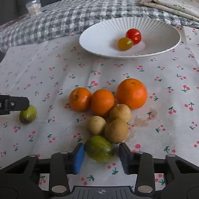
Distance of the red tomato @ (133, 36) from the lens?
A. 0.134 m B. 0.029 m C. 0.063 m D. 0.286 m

D. 0.286 m

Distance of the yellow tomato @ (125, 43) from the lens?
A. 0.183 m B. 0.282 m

B. 0.282 m

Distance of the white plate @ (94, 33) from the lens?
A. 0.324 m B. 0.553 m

A. 0.324 m

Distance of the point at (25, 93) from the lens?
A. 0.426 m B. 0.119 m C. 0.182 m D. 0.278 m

D. 0.278 m

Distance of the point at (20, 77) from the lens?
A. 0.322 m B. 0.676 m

A. 0.322 m

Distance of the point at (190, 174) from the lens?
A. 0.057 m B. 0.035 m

A. 0.057 m

